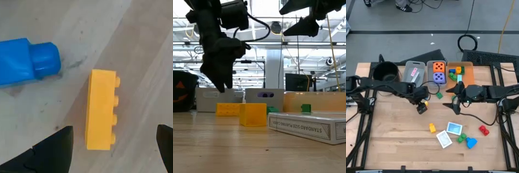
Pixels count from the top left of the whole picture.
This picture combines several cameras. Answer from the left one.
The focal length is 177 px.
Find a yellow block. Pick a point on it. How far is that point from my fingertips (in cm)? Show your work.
Where the fingertips would meet: pixel (114, 131), depth ≈ 11.0 cm
Yellow block: pixel (101, 116), depth ≈ 14.0 cm
Forward = object depth − fingertip depth = 14.0 − 11.0 = 3.0 cm
Right of the fingertips ≈ -0.8 cm
Down from the fingertips ≈ -0.6 cm
Total distance = √(forward² + right² + down²) = √(3.0² + (-0.8)² + (-0.6)²) = 3.2 cm
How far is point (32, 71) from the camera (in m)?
0.13
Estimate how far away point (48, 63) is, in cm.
13.9
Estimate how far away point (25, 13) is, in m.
0.16
